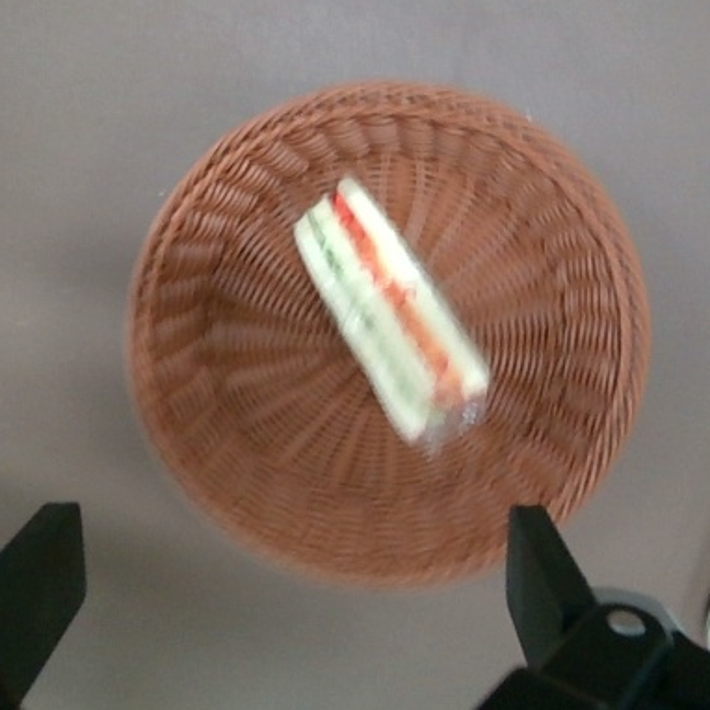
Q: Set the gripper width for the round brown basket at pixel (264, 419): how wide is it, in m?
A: Roughly 0.288 meters.
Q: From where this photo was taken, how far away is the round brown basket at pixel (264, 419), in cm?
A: Somewhere near 45.7 centimeters.
